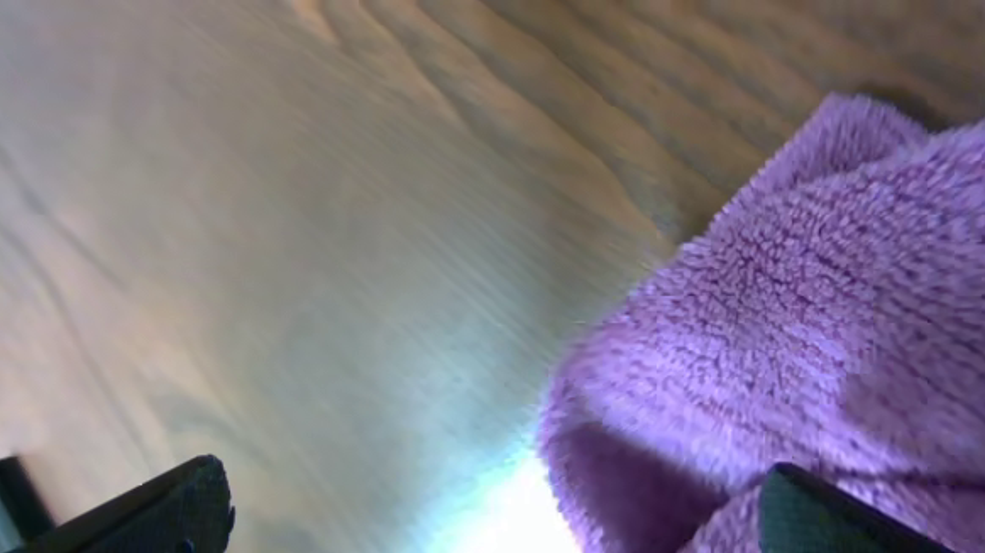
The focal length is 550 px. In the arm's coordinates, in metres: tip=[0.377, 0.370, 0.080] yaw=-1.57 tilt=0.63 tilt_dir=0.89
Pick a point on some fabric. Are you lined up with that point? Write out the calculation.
Fabric: at (819, 347)
Where the gripper would land if lowered vertically: (558, 451)
Error right in the picture ≈ 0.050 m
Error up in the picture ≈ 0.026 m
Picture right, in the arm's axes = (cos(yaw), sin(yaw)) = (cos(-1.57), sin(-1.57)) = (0.001, -1.000)
Picture up, in the arm's axes = (-sin(yaw), cos(yaw)) = (1.000, 0.001)
Move = error right × picture right + error up × picture up = 0.050 × (0.001, -1.000) + 0.026 × (1.000, 0.001) = (0.026, -0.050) m
Goal = tip + move = (0.377, 0.370) + (0.026, -0.050) = (0.403, 0.320) m
Distance to move = √(0.026² + (-0.050)²) = 0.056 m
Lined up (within 0.02 m)? 0.056 ≥ 0.02, so no
